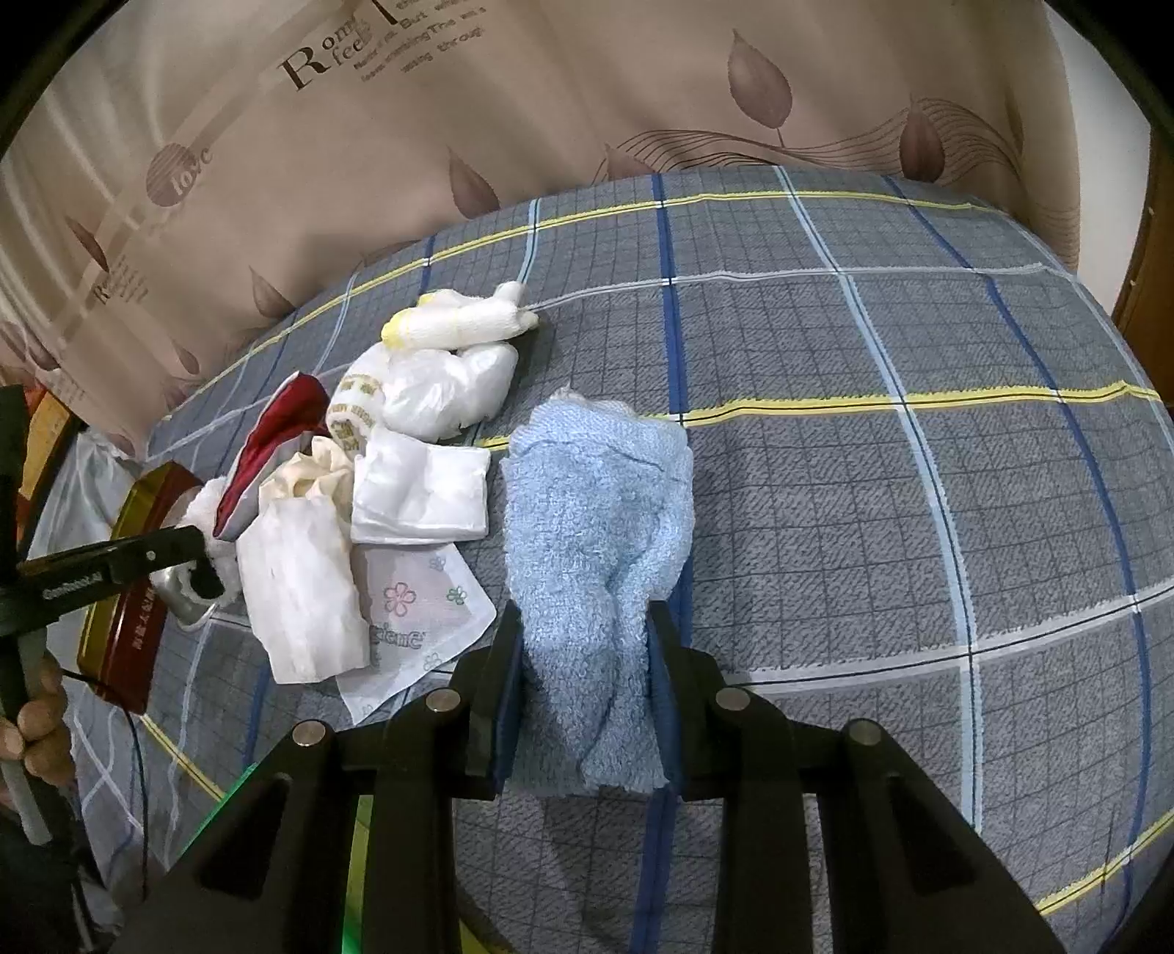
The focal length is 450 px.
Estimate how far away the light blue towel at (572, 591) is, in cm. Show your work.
Actual size ≈ 4.3 cm
Edge pixels: (505, 593), (672, 590)
Size in the image = √((672 − 505)² + (593 − 590)²) = 167 px
Distance from the camera = focal length × actual size ÷ size in the image = 450 × 4.3 ÷ 167 = 11.6 cm
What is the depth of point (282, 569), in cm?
14.2
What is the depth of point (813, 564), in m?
0.141
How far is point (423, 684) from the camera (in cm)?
15.9
